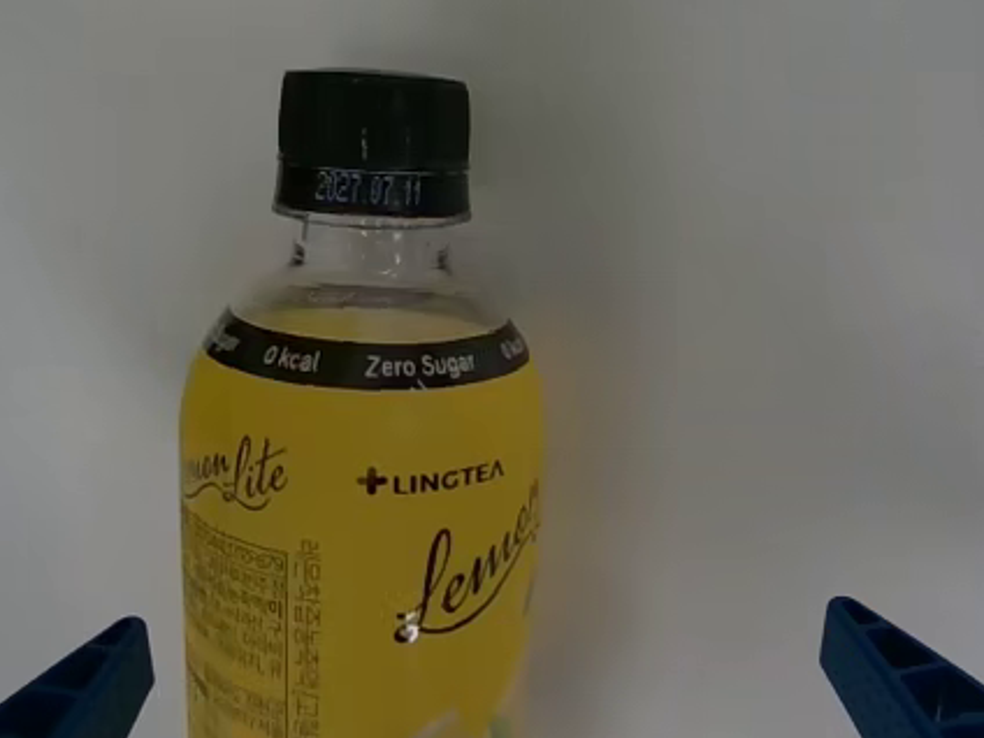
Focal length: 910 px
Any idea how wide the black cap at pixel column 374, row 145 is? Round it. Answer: To fit around the black cap at pixel column 374, row 145, the fingers should spread 3 centimetres.
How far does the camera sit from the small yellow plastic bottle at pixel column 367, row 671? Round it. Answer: The camera sees the small yellow plastic bottle at pixel column 367, row 671 at a depth of 14 centimetres.
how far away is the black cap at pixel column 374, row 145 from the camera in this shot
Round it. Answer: The picture puts the black cap at pixel column 374, row 145 at a depth of 14 centimetres.
